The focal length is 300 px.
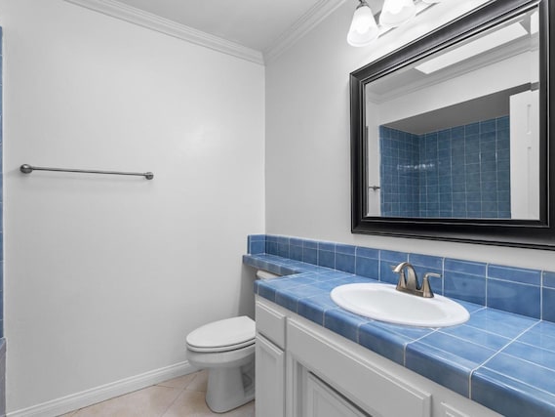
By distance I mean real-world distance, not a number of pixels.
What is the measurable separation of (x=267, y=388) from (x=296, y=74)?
6.11ft

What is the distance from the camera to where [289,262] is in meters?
2.00

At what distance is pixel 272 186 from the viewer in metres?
2.31

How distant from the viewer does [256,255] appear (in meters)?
2.30

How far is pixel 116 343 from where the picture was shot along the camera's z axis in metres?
1.83

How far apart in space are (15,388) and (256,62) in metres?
2.50

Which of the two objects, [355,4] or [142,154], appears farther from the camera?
[142,154]

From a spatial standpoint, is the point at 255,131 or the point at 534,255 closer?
the point at 534,255

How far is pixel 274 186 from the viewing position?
2286 millimetres

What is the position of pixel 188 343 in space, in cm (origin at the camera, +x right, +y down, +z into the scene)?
(-48, 73, 164)

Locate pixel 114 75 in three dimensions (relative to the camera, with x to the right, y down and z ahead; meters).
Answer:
(-0.97, -0.79, 1.82)

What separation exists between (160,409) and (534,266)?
1898mm

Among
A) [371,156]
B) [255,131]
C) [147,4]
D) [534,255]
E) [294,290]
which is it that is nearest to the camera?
[534,255]

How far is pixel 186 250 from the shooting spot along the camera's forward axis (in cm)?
205

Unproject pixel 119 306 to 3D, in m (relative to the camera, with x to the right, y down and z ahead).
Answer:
(-0.95, 0.59, 1.83)

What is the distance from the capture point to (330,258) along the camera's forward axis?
1.76 metres

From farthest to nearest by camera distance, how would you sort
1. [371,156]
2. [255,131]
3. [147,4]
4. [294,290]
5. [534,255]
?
[255,131], [147,4], [371,156], [294,290], [534,255]

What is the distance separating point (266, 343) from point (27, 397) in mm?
1332

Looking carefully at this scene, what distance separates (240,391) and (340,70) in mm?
1913

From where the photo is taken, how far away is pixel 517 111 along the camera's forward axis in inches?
39.7

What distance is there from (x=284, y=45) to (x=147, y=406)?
2.45m

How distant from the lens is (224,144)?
221cm

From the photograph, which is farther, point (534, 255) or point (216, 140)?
point (216, 140)
